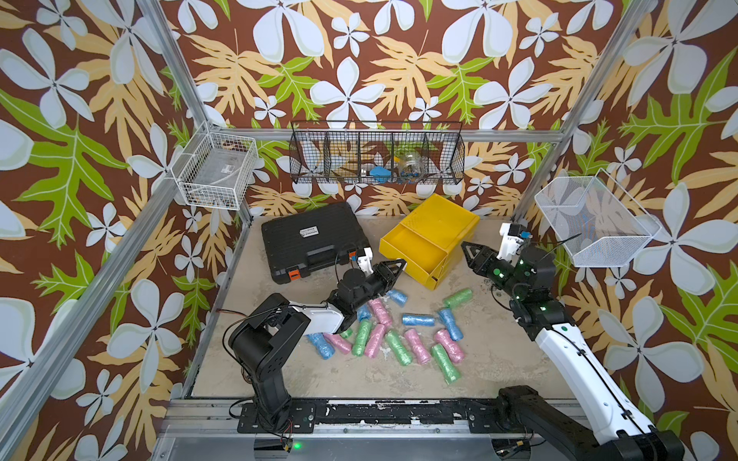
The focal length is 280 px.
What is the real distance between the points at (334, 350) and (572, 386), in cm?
60.0
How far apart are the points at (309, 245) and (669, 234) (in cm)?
98.3
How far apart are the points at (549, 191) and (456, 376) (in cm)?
76.6
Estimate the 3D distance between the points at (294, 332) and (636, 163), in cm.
90.8
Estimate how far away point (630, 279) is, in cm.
71.9
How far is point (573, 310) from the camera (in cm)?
92.7
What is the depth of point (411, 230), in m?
0.888
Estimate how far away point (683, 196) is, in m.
0.598
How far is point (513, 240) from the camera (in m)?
0.660
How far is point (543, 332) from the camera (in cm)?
52.2
